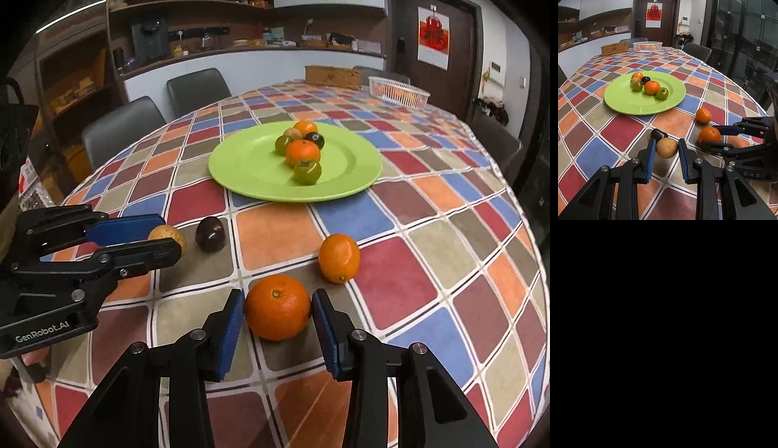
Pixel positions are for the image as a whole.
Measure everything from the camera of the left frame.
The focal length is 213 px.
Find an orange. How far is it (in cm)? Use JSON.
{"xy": [277, 306], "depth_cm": 10.3}
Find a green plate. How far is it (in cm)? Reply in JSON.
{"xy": [247, 172], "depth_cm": 24.2}
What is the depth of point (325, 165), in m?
0.245
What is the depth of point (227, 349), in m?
0.077
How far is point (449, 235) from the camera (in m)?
0.168
